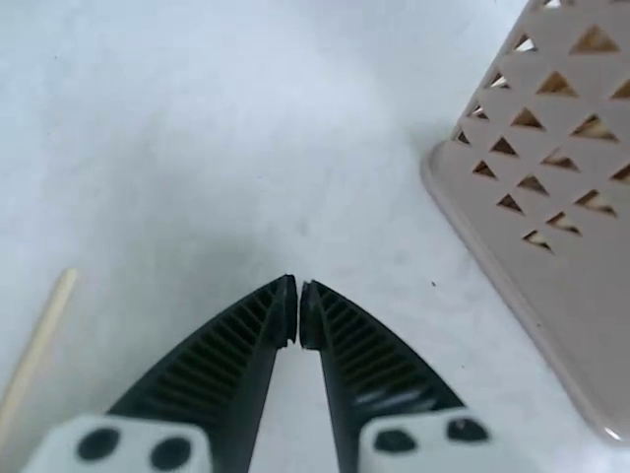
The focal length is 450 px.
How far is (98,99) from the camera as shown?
0.697 ft

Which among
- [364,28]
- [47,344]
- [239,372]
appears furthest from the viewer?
[364,28]

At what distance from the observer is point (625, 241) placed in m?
0.128

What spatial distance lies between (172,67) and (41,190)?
86mm

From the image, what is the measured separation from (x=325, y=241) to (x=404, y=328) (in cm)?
4.8

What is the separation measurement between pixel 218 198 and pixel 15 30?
14.4 cm

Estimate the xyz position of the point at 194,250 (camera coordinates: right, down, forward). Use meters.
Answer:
(-0.048, 0.009, 0.185)

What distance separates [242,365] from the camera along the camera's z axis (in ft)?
0.323

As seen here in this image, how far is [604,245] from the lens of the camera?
0.445ft

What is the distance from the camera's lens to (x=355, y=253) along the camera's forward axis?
19.0cm

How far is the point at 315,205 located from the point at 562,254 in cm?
9.7

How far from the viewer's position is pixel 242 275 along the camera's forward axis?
0.182 metres

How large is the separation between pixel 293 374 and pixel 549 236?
4.09 inches

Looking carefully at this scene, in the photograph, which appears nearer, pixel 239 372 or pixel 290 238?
pixel 239 372

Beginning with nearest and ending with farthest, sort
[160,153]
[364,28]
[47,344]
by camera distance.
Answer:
[47,344]
[160,153]
[364,28]

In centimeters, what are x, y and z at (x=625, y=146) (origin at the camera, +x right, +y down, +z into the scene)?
(8.2, -2.2, 11.6)

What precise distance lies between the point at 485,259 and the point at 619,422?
7.5cm

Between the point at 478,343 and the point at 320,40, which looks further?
the point at 320,40

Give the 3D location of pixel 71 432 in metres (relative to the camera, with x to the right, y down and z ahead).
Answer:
(-0.040, 0.034, 0.075)

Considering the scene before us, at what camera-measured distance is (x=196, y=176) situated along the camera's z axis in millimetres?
199

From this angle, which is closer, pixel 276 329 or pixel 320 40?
pixel 276 329

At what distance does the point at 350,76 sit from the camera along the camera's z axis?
0.758 feet

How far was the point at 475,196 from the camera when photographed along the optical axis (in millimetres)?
181
